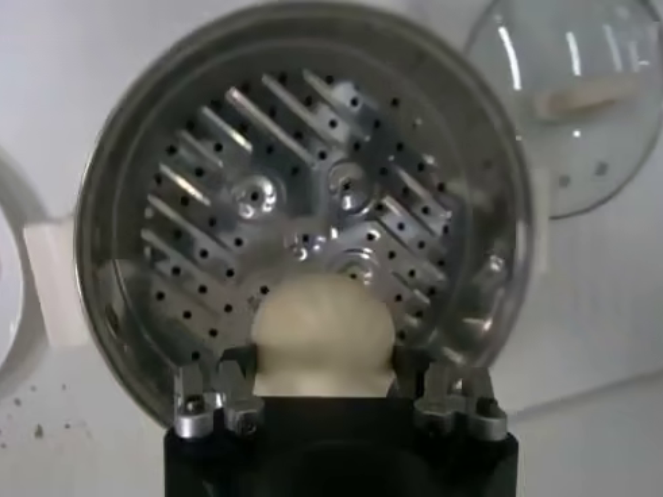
Point (646, 135) from point (187, 428), distance, in millimetres?
669
Point (259, 185) from point (620, 60), distance, in millimetres?
502
Point (633, 210) from point (359, 176), distance, in millimetres?
460
Nearer to camera: point (646, 135), or point (259, 185)?
point (259, 185)
Could you estimate how far point (187, 428) is from the camera, in millimetres?
140
Relative to the camera, is point (359, 176) nearer than point (623, 114)? Reply YES or NO.
YES
Estimate how far from the lens point (633, 210) is. In millimetres, please.
615
